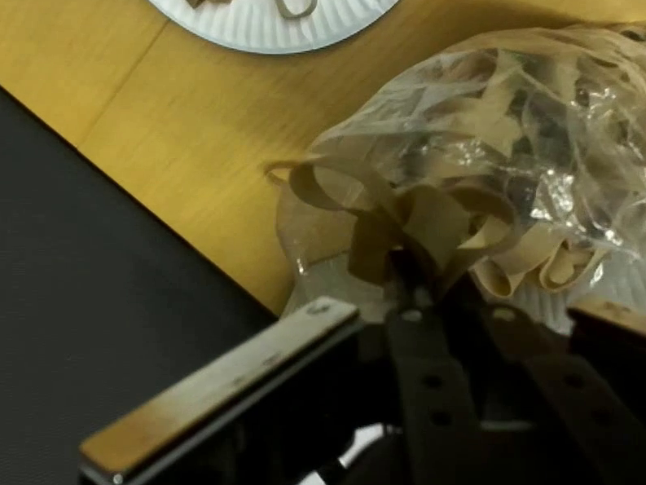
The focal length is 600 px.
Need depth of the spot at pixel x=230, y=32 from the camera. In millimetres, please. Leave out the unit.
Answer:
401
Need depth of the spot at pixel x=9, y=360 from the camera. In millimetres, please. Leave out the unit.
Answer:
439
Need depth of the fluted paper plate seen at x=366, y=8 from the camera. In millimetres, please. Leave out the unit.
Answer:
372
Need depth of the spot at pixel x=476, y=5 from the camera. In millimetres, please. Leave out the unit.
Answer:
362
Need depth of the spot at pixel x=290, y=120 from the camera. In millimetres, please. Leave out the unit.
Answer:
440
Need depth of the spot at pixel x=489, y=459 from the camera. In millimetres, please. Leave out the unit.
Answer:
79
